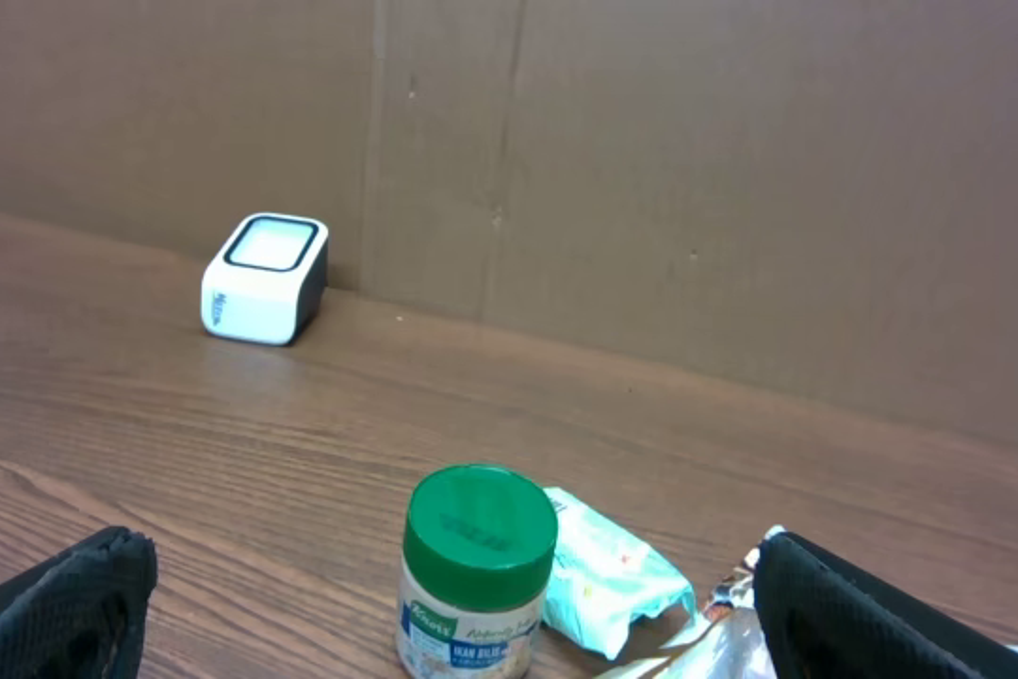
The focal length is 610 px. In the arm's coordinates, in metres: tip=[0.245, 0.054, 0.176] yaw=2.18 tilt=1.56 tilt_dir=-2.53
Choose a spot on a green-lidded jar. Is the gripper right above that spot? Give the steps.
Green-lidded jar: at (481, 525)
Where the gripper would land: below the image
Error right in the image ≈ 0.018 m
Error up in the image ≈ 0.123 m
Image right, in the arm's axes = (cos(yaw), sin(yaw)) = (cos(2.18), sin(2.18)) = (-0.572, 0.820)
Image up, in the arm's axes = (-sin(yaw), cos(yaw)) = (-0.820, -0.572)
Move = error right × image right + error up × image up = 0.018 × (-0.572, 0.820) + 0.123 × (-0.820, -0.572) = (-0.111, -0.056) m
Goal = tip + move = (0.245, 0.054) + (-0.111, -0.056) = (0.134, -0.002) m
Length of the move = √((-0.111)² + (-0.056)²) = 0.124 m
Lined up (within 0.02 m)? 0.124 ≥ 0.02, so no
